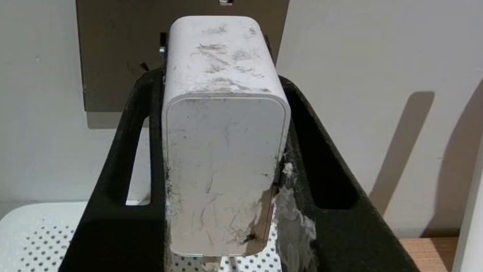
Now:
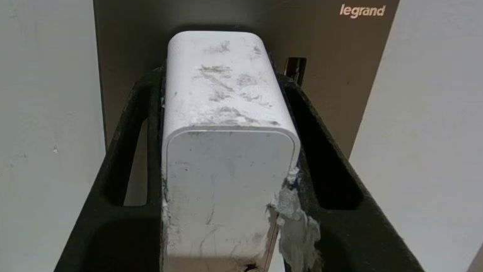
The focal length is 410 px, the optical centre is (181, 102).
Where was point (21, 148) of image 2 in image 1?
[8, 58]
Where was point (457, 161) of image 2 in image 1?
[364, 69]
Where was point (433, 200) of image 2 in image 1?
[348, 104]
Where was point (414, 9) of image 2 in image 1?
out of view
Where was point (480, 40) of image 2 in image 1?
out of view
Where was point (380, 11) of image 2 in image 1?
out of view
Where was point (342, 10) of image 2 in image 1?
out of view
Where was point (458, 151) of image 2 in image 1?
[363, 60]
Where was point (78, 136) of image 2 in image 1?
[56, 46]
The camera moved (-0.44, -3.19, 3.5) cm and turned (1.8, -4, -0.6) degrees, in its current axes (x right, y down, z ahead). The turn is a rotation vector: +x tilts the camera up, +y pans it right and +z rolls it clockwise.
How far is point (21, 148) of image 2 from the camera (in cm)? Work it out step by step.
Match in image 1: (8, 58)
Lens distortion: small
Corrected for the turn = (8, 58) rotated by (-1.8, 4, 0.6) degrees = (42, 70)
Disparity in y = 70 - 148 = -78 px
Pixels from centre = 70 - 102 = -32 px
Depth = (focal length × move down - pixels from centre × move ahead) / disparity = (410 × (-3.19) - (-32) × 3.5) / (-78) = (-1307.9 - (-112)) / (-78) = -1195.9 / (-78) = 15.3 cm
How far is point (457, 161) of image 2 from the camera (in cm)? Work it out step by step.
Match in image 1: (364, 69)
Lens distortion: small
Corrected for the turn = (364, 69) rotated by (-1.8, 4, 0.6) degrees = (399, 83)
Disparity in y = 83 - 161 = -78 px
Pixels from centre = 83 - 102 = -19 px
Depth = (focal length × move down - pixels from centre × move ahead) / disparity = (410 × (-3.19) - (-19) × 3.5) / (-78) = (-1307.9 - (-66.5)) / (-78) = -1241.4 / (-78) = 15.9 cm
